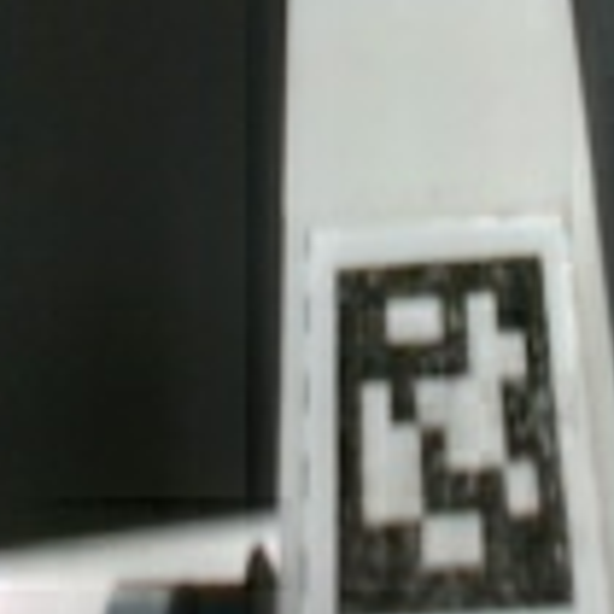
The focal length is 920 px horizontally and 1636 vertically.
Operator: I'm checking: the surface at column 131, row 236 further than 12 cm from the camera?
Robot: yes
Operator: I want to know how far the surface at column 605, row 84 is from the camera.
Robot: 21.5 cm from the camera.
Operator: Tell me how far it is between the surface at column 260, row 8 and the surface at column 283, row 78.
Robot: Straight line: 1.1 cm.
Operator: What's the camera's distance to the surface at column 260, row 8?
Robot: Its depth is about 21.7 cm.
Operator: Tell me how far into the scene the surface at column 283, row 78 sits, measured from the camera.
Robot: 21.6 cm from the camera.
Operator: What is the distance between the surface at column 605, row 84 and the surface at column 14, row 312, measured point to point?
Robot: The distance is about 13.9 cm.
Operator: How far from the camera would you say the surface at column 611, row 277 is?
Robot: Estimated at 21.1 cm.
